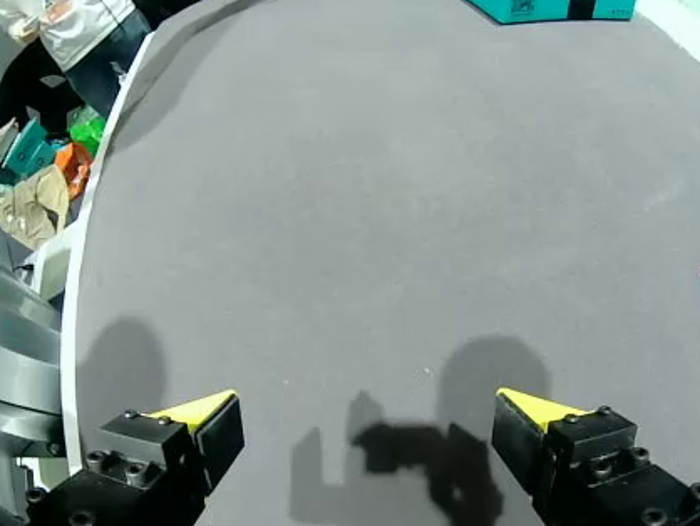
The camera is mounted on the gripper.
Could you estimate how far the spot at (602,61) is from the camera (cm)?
Approx. 31.9 cm.
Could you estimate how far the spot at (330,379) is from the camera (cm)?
Approx. 23.5 cm.
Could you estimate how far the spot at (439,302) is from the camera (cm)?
Approx. 24.2 cm.
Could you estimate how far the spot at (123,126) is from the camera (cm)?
Approx. 47.9 cm.
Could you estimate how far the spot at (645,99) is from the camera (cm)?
Approx. 28.0 cm.
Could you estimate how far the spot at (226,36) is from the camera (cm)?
Approx. 52.7 cm.
